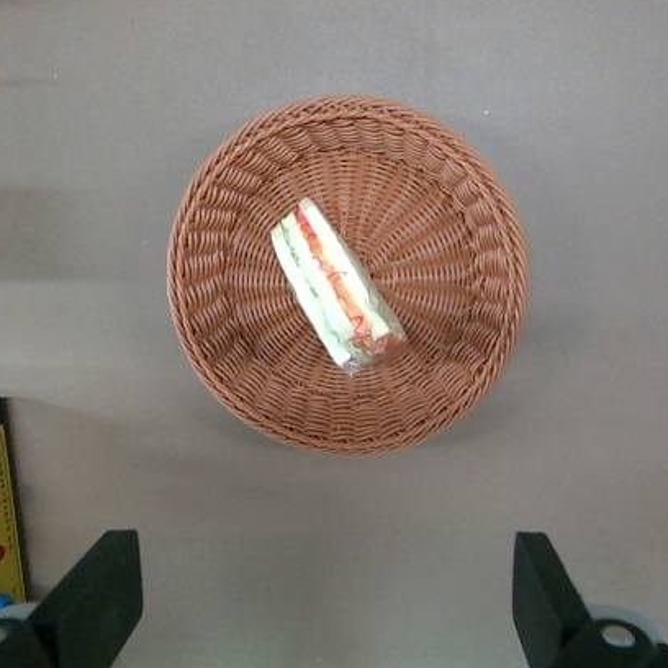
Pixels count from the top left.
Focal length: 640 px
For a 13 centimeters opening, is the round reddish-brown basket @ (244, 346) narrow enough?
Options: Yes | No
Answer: No
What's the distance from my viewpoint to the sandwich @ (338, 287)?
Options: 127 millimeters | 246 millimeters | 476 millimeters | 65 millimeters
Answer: 476 millimeters
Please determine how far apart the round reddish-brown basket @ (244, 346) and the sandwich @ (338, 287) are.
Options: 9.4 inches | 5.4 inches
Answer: 5.4 inches
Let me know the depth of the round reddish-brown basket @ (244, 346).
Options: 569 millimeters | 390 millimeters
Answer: 569 millimeters
